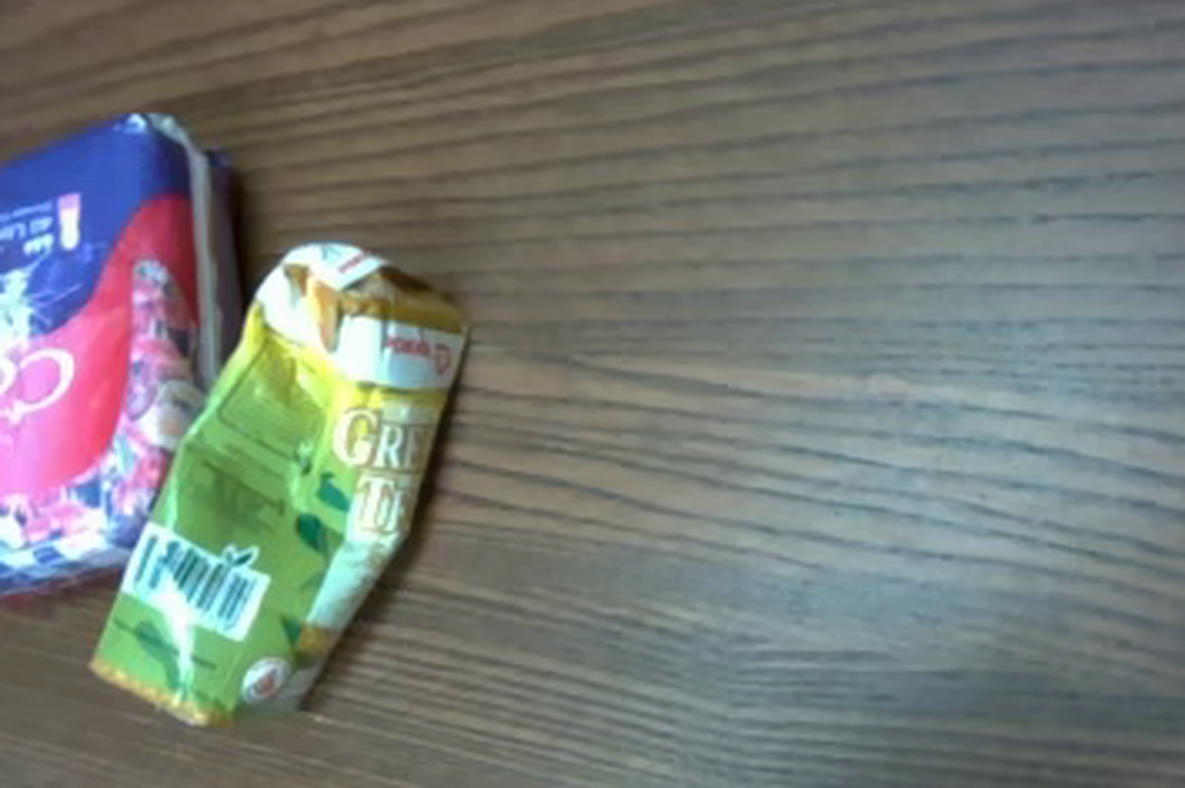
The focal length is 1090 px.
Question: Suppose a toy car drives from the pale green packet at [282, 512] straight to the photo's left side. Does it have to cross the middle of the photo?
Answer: no

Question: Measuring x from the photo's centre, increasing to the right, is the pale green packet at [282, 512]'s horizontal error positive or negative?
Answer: negative

